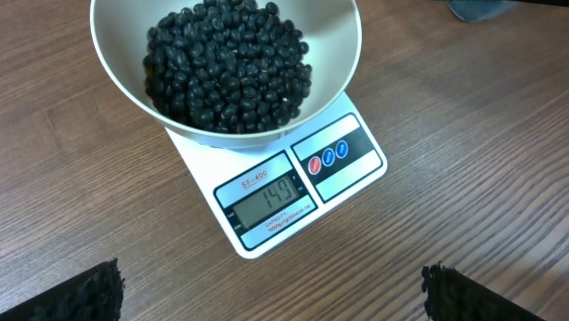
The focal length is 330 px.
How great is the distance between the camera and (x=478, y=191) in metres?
0.32

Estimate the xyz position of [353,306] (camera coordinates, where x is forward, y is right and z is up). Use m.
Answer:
(0.267, 0.056, -0.119)

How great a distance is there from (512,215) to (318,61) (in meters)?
0.24

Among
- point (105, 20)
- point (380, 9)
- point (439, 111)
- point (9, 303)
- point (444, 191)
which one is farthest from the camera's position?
point (380, 9)

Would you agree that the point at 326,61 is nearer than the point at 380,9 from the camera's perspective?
Yes

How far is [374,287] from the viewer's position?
0.27 metres

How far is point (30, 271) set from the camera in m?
0.23

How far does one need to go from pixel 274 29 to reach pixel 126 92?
0.455 feet

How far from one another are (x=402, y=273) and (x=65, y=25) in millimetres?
373

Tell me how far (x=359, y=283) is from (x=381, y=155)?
4.36 inches

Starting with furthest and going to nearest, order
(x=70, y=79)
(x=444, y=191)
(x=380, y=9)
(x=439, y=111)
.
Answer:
(x=380, y=9) → (x=439, y=111) → (x=444, y=191) → (x=70, y=79)

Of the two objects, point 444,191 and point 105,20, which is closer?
point 105,20

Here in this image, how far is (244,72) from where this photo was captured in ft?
0.79

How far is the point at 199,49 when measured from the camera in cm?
23.9

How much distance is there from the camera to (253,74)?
242 mm

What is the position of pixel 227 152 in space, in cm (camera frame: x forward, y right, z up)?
(26.2, -4.5, 0.6)

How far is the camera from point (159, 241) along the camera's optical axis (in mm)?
255

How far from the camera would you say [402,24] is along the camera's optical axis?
14.29 inches

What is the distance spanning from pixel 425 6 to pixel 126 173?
0.36m

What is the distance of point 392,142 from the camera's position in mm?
318

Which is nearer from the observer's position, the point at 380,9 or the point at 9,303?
the point at 9,303

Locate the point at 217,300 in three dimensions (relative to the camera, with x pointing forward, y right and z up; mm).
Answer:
(251, -52, -108)

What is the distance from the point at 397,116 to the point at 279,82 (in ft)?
0.46
